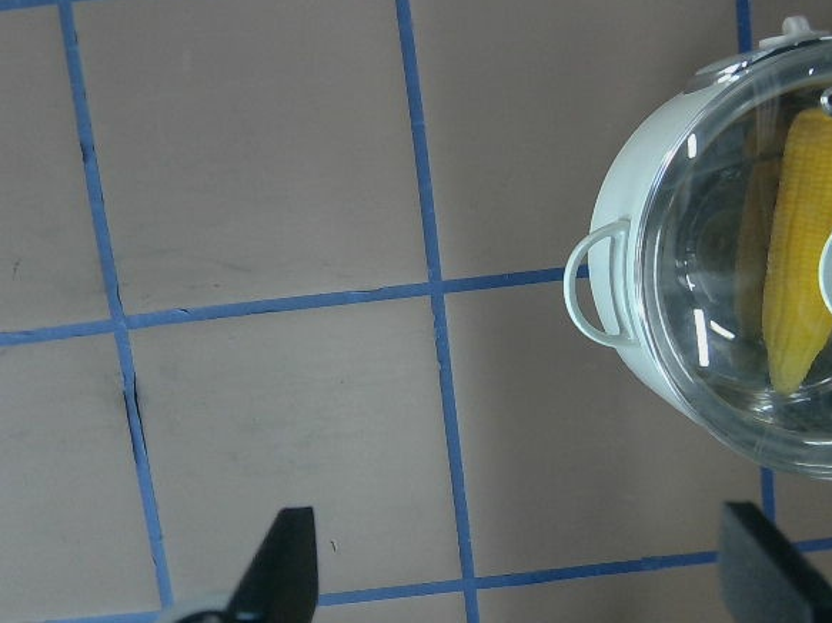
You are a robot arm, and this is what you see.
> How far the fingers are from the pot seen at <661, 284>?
Around 23.5 cm, I'd say.
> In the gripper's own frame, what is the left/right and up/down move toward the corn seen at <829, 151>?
The gripper should go 20.7 cm to the right and 11.1 cm up.
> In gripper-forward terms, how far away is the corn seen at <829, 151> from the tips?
Still 24.2 cm.
